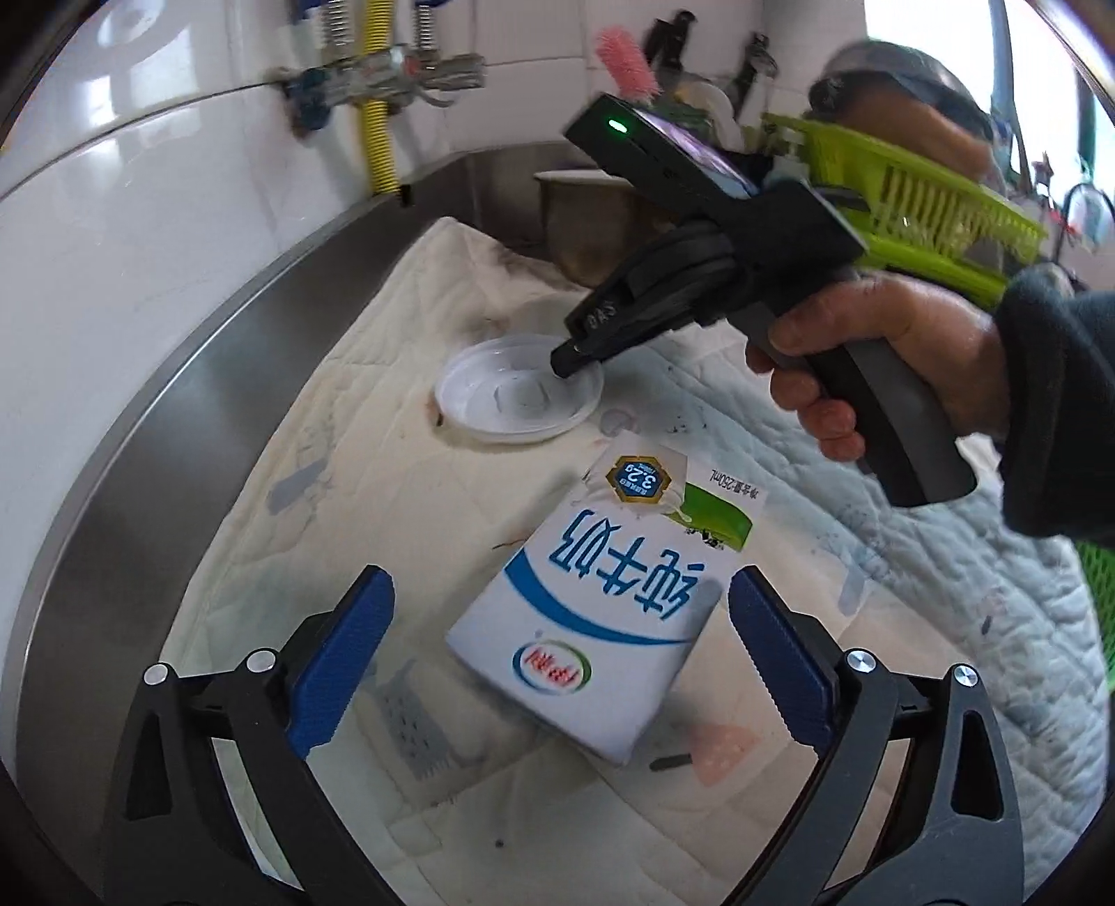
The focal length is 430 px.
Judging by the image, how wide do you think the white plastic cup lid at [519, 393] is? Reply in plain English.
I'd say 0.096 meters.
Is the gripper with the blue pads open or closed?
It is open.
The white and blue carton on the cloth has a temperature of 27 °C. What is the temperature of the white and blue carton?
27 °C
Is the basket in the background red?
No, the basket in the background is green.
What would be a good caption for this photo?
A gripper reaches toward a white and blue carton on a quilted cloth while a person holds another handheld gripper nearby.
i need the depth for the quilted cloth at [348, 502]
Reply in plain English.
Somewhere near 0.197 meters.
